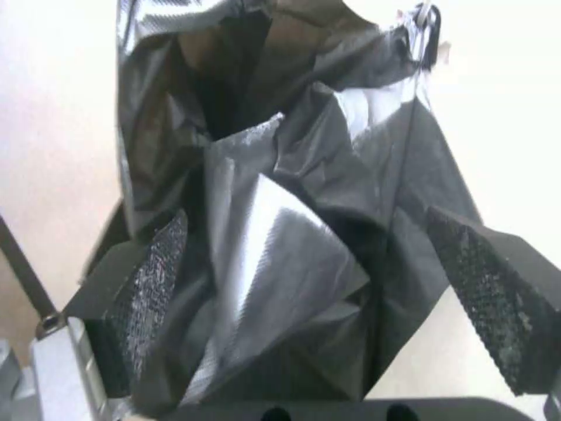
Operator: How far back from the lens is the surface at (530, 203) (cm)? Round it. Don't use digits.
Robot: Twenty-seven centimetres
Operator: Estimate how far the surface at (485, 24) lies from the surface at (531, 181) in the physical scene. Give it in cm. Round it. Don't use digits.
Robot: Twelve centimetres
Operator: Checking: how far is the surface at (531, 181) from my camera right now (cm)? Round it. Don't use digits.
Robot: Twenty-seven centimetres
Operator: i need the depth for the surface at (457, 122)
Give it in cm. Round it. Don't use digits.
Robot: Twenty-nine centimetres
